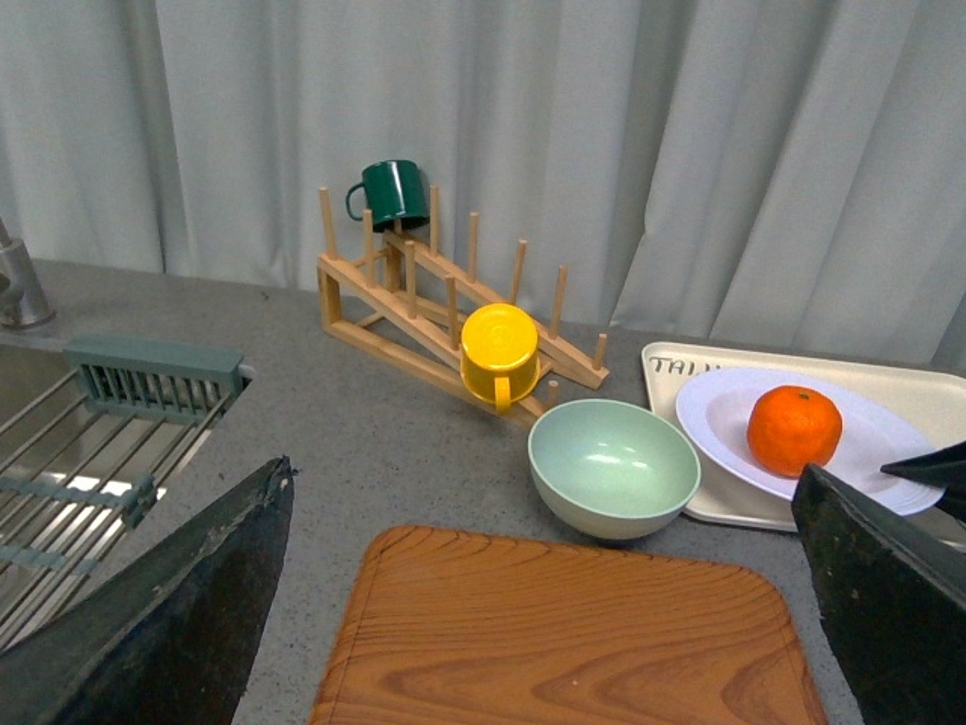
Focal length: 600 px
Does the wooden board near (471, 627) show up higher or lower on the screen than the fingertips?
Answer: Lower.
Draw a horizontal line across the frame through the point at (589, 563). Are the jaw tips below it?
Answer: No.
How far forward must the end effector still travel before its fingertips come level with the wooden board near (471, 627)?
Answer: About 0.179m.
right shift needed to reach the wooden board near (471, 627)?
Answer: No.
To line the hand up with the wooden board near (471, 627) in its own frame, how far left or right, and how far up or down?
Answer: Left: 0.017m and down: 0.277m.
